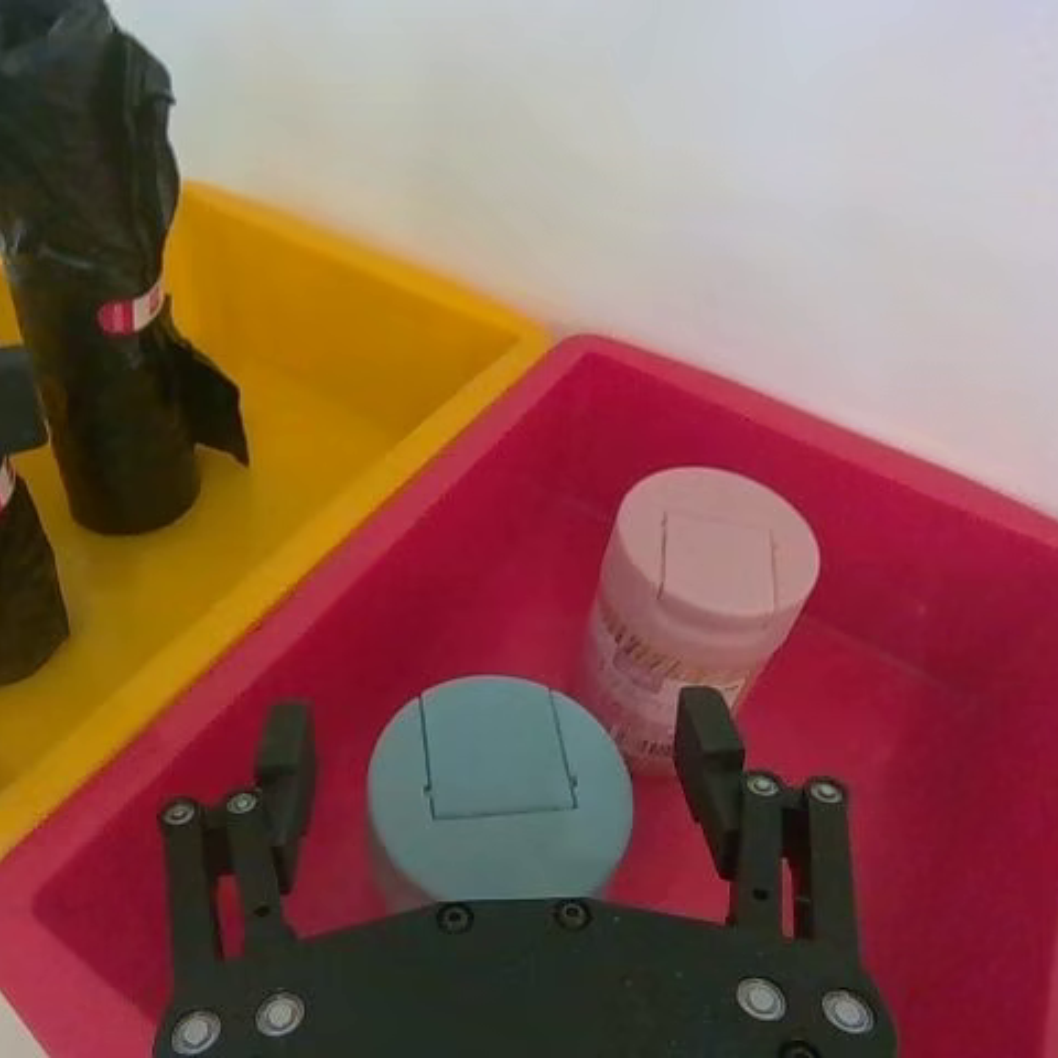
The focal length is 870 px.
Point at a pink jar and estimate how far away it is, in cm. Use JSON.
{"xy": [704, 583], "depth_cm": 20.0}
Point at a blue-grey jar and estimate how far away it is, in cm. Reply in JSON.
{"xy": [499, 796], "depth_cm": 15.6}
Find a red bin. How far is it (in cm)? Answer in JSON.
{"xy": [898, 929], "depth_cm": 22.4}
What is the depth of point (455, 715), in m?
0.167
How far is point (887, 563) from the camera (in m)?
0.269
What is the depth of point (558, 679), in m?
0.272
